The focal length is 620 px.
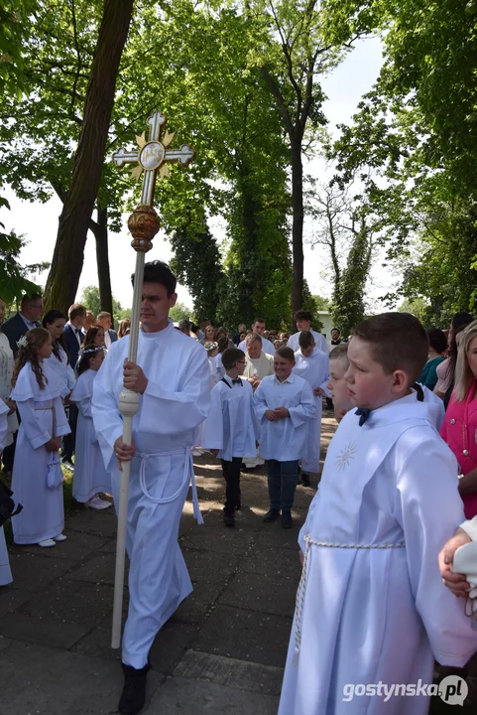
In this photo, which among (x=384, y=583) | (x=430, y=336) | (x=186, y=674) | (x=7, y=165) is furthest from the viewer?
(x=7, y=165)

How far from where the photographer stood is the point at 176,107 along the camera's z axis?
19.7m

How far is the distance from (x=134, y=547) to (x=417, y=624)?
1908 millimetres

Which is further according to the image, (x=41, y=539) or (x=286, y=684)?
(x=41, y=539)

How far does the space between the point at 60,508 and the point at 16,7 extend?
4443 millimetres

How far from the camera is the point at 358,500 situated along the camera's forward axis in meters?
2.13

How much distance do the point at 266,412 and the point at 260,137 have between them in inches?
981

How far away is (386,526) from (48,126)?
18756 millimetres

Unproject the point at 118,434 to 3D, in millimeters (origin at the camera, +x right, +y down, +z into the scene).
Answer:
(-712, 456, 3701)

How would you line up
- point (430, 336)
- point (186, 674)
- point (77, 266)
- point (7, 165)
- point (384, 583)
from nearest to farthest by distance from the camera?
1. point (384, 583)
2. point (186, 674)
3. point (430, 336)
4. point (77, 266)
5. point (7, 165)

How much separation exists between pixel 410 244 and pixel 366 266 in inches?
139

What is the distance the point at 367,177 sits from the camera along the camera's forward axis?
71.6ft

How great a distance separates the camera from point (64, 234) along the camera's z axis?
8492 mm

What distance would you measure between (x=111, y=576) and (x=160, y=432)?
1.84 meters

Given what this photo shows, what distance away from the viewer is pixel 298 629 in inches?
91.4

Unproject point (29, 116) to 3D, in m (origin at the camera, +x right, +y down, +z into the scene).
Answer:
(-5.96, -6.85, 17.75)

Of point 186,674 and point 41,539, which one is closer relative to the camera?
point 186,674

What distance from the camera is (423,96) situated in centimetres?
1097

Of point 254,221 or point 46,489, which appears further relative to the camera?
point 254,221

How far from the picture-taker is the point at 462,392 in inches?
140

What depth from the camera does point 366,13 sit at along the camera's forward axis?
50.1ft

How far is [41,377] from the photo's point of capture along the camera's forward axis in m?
5.67

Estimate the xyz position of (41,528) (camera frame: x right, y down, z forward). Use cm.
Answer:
(-175, 152, 553)
